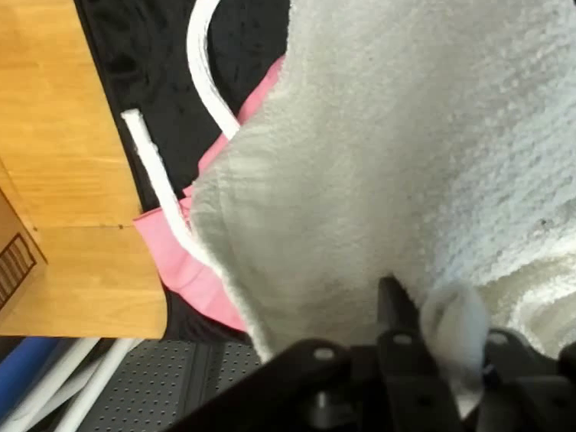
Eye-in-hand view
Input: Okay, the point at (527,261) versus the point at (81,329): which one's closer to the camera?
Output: The point at (527,261).
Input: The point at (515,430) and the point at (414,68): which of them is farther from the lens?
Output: The point at (414,68).
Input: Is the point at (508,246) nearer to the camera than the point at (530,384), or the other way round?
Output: The point at (530,384).
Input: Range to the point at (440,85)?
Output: About 156 mm.
